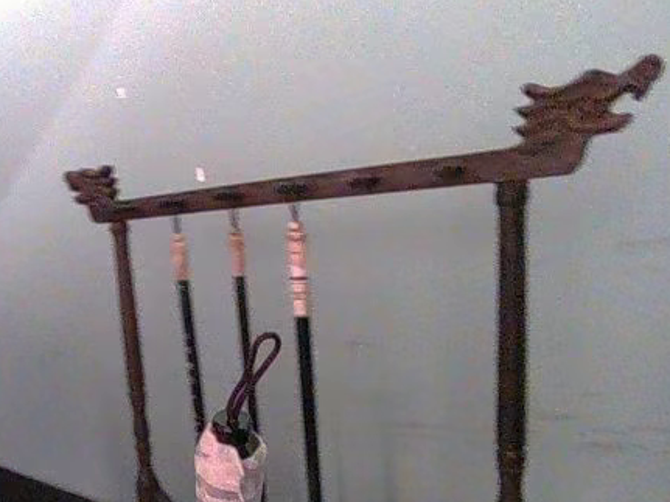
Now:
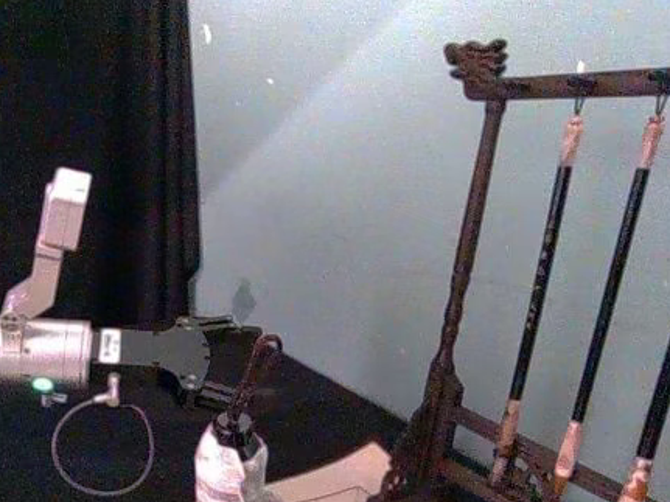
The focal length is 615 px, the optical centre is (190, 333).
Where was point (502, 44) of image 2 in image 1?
[110, 169]
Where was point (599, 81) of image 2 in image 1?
[185, 200]
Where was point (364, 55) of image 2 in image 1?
[28, 176]
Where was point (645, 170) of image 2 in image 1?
[241, 277]
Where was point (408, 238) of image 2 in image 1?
[111, 345]
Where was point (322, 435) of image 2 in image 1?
out of view
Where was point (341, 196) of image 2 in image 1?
[44, 313]
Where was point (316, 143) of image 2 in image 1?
[8, 264]
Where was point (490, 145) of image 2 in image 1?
[124, 264]
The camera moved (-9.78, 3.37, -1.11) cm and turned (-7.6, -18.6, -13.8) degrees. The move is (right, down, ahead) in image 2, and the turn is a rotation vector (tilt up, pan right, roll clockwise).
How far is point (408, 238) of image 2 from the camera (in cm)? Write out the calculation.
Match in image 1: (111, 345)
Lens distortion: small
With the camera's turn undone = (111, 345) rotated by (7.6, 18.6, 13.8) degrees = (321, 268)
Shift in x = 321 - 408 = -87 px
Pixels from centre = 321 - 190 = 131 px
Depth = (focal length * move right - pixels from centre * move ahead) / shift = (615 * (-9.78) - 131 * (-1.11)) / (-87) = (-6014.7 - (-145.41)) / (-87) = -5869.29 / (-87) = 67.5 cm
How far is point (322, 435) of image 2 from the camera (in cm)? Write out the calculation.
Match in image 1: out of view, so can't triangulate
Depth ~ 65.5 cm
